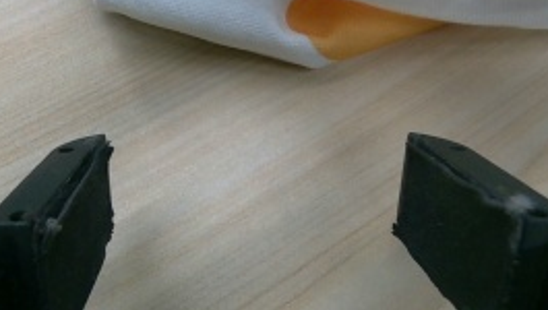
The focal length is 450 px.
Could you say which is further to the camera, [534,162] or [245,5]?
[534,162]

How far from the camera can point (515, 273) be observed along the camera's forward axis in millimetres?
71

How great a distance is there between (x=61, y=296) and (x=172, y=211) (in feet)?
0.183

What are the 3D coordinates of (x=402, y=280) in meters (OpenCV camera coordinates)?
(0.033, 0.033, 0.124)

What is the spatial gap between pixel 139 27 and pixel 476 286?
0.120 metres

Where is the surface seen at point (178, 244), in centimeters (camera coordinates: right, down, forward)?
(-2.6, 2.4, 12.0)

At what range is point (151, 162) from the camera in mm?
127

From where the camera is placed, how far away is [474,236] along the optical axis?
7.8 centimetres

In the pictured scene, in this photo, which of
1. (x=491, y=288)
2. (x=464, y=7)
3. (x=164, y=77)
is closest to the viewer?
(x=491, y=288)

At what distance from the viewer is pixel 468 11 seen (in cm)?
11.6

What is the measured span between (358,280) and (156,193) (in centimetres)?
5.9

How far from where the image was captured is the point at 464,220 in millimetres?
80

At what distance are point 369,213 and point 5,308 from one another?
0.094m

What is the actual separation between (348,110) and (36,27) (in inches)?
4.15

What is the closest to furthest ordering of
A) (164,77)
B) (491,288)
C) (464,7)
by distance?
(491,288)
(464,7)
(164,77)

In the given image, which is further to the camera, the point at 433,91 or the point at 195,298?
the point at 433,91

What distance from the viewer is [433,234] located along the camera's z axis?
0.089 m

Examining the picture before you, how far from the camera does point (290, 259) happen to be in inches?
4.81

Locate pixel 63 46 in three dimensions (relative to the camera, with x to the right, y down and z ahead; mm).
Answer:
(-69, -35, 138)

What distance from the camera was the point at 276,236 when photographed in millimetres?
124

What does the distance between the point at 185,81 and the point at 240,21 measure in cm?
2.9

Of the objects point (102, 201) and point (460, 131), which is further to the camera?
point (460, 131)

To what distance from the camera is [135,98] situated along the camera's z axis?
13.4cm
